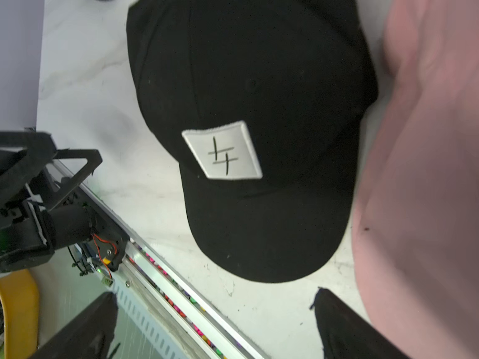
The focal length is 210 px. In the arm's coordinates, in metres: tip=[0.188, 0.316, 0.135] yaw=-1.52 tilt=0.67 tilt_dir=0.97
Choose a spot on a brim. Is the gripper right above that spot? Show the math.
Brim: pixel (271, 236)
Where the gripper would land: (281, 233)
Gap right in the image ≈ -0.008 m
Gap up in the image ≈ -0.004 m
Image right, in the arm's axes = (cos(yaw), sin(yaw)) = (cos(-1.52), sin(-1.52)) = (0.051, -0.999)
Image up, in the arm's axes = (-sin(yaw), cos(yaw)) = (0.999, 0.051)
Move = gap right · image right + gap up · image up = -0.008 · (0.051, -0.999) + (-0.004) · (0.999, 0.051) = (-0.004, 0.008) m
Target = tip + move = (0.188, 0.316) + (-0.004, 0.008) = (0.184, 0.324) m
Length of the move = √((-0.004)² + 0.008²) = 0.009 m
Lined up (within 0.02 m)? 0.009 < 0.02, so yes
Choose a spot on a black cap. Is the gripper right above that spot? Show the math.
Black cap: pixel (242, 57)
Where the gripper would land: (281, 233)
Gap right in the image ≈ -0.010 m
Gap up in the image ≈ 0.121 m
Image right, in the arm's axes = (cos(yaw), sin(yaw)) = (cos(-1.52), sin(-1.52)) = (0.051, -0.999)
Image up, in the arm's axes = (-sin(yaw), cos(yaw)) = (0.999, 0.051)
Move = gap right · image right + gap up · image up = -0.010 · (0.051, -0.999) + 0.121 · (0.999, 0.051) = (0.120, 0.016) m
Target = tip + move = (0.188, 0.316) + (0.120, 0.016) = (0.308, 0.332) m
Length of the move = √(0.120² + 0.016²) = 0.121 m
Lined up (within 0.02 m)? 0.121 ≥ 0.02, so no
